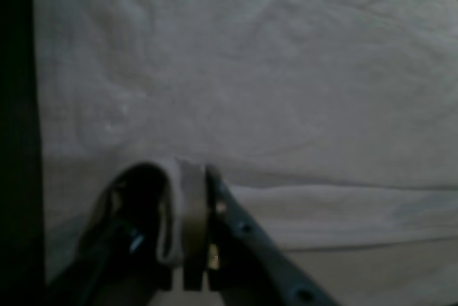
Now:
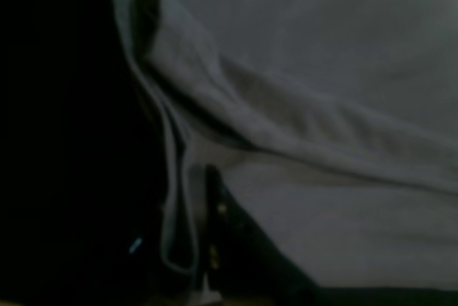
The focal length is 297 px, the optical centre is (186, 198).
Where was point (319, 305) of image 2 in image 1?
on the gripper
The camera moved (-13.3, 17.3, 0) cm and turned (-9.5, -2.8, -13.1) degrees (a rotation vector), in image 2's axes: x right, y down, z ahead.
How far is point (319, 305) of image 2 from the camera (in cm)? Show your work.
Match in image 1: it moves with the camera, so can't triangulate
Depth ≈ 6.0 cm
